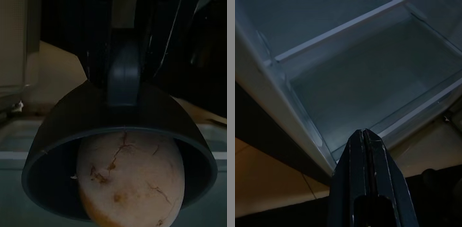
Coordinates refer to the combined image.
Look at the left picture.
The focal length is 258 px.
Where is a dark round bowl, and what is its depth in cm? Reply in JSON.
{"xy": [57, 136], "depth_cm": 9.2}
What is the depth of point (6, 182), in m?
0.384
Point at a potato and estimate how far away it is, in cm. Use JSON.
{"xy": [130, 185], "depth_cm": 9.5}
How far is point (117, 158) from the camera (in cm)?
9.8
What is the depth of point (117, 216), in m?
0.097
